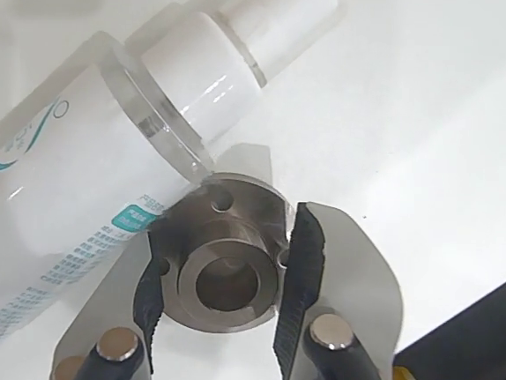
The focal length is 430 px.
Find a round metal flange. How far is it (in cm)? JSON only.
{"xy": [219, 242], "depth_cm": 11.6}
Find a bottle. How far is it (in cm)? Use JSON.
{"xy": [117, 149], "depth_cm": 9.4}
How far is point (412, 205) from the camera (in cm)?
14.2
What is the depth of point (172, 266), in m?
0.121
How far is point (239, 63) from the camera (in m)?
0.096
